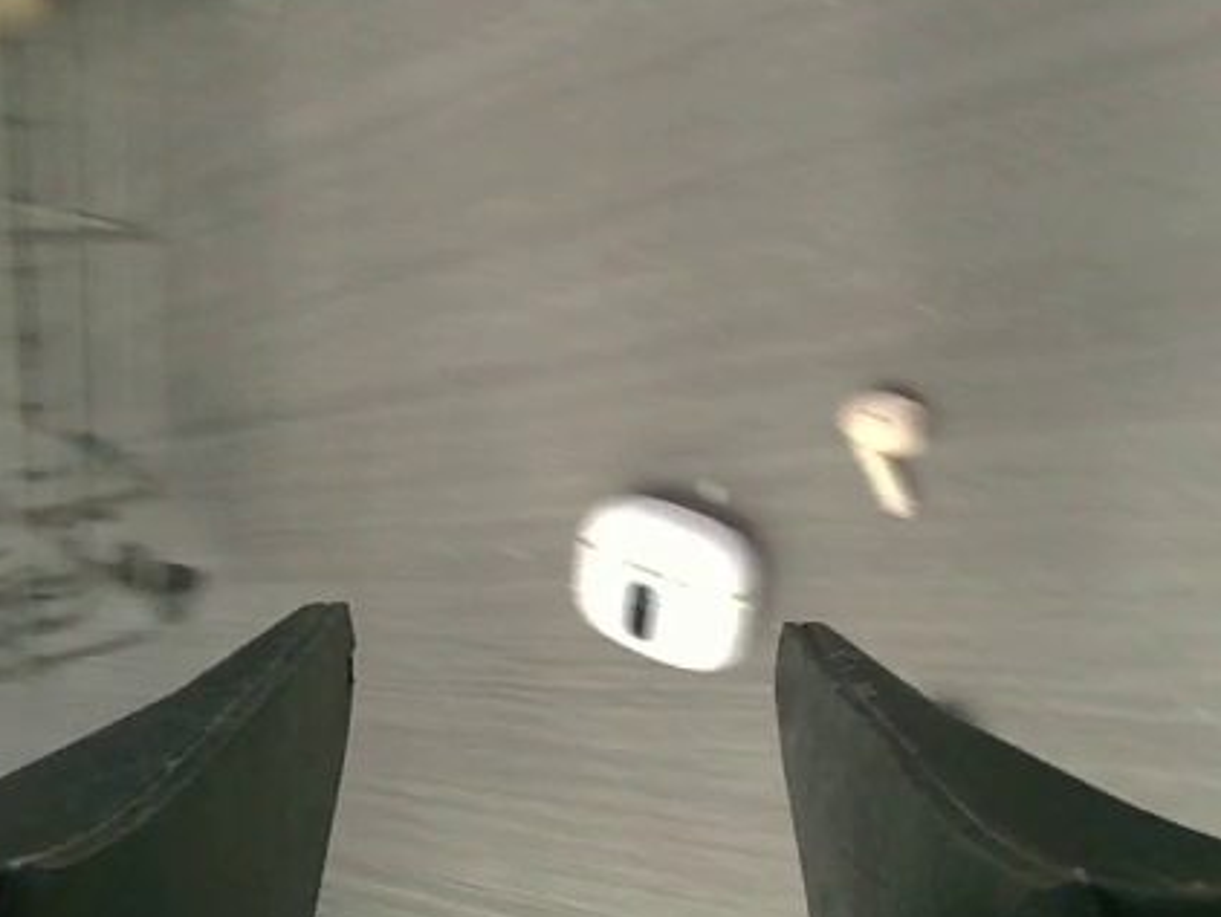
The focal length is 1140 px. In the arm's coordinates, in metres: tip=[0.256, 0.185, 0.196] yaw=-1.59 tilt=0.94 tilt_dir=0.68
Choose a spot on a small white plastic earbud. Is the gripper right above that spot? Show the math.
Small white plastic earbud: at (881, 423)
Going straight down, the gripper lands at: (1023, 486)
Offset right in the image ≈ -0.031 m
Offset up in the image ≈ 0.013 m
Image right, in the arm's axes = (cos(yaw), sin(yaw)) = (cos(-1.59), sin(-1.59)) = (-0.019, -1.000)
Image up, in the arm's axes = (-sin(yaw), cos(yaw)) = (1.000, -0.019)
Move = offset right × image right + offset up × image up = -0.031 × (-0.019, -1.000) + 0.013 × (1.000, -0.019) = (0.014, 0.031) m
Target = tip + move = (0.256, 0.185) + (0.014, 0.031) = (0.270, 0.216) m
Length of the move = √(0.014² + 0.031²) = 0.034 m
Lined up (within 0.02 m)? 0.034 ≥ 0.02, so no
